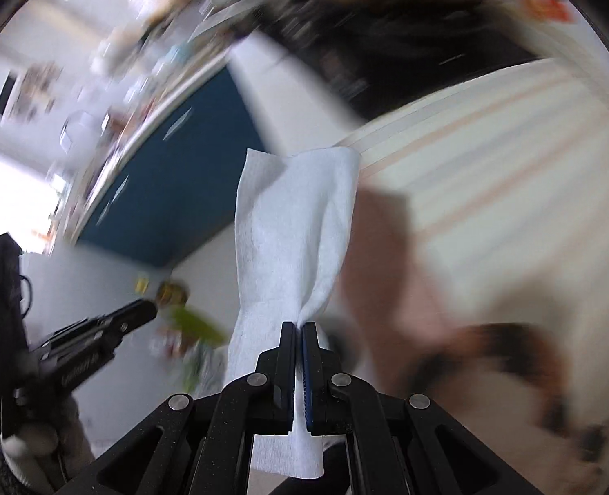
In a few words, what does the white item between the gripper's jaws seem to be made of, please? Soft paper or thin fabric
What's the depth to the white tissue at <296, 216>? About 14.3 centimetres.
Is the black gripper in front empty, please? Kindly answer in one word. No
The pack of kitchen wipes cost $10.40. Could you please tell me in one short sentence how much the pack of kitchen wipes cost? The pack of kitchen wipes cost $10.40.
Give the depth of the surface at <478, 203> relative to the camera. About 17.3 centimetres.
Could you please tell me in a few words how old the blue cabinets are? Can't tell from the photo.
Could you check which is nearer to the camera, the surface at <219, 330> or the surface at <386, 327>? The surface at <386, 327>.
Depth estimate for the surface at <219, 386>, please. About 107.4 centimetres.
